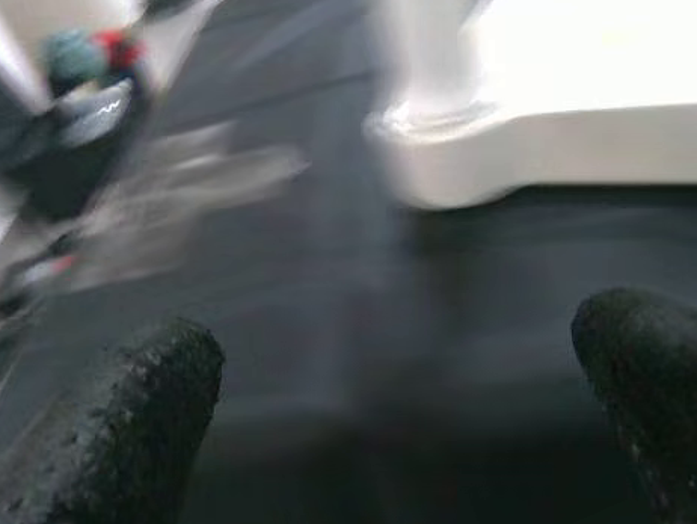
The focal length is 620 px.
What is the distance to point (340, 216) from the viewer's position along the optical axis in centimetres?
34.9

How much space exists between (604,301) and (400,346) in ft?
0.540

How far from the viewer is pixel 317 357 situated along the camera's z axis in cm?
26.7

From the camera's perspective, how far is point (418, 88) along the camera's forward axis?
0.936ft

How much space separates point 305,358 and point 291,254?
8.1cm

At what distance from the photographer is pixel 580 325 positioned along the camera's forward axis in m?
0.101

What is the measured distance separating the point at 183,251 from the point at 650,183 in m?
0.259

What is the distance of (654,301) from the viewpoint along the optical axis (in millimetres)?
88

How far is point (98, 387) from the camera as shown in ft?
0.238

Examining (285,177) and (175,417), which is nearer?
(175,417)

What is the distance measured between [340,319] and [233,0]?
0.743m

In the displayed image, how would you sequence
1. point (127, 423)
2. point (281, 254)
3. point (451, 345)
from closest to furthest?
point (127, 423), point (451, 345), point (281, 254)

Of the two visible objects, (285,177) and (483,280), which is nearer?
(483,280)

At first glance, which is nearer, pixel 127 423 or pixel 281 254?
pixel 127 423

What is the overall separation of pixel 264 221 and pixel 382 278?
10.7 centimetres

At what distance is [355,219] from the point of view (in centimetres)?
34.3

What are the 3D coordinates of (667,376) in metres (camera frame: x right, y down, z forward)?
(0.041, 0.015, 0.077)

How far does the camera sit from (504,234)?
0.295 meters

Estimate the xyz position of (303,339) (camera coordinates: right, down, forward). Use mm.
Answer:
(-20, 35, 278)

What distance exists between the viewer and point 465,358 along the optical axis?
0.241m

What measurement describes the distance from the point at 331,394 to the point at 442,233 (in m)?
0.106

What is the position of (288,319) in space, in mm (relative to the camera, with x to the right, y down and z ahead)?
(-28, 27, 291)

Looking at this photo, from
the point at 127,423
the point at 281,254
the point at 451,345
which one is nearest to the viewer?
the point at 127,423
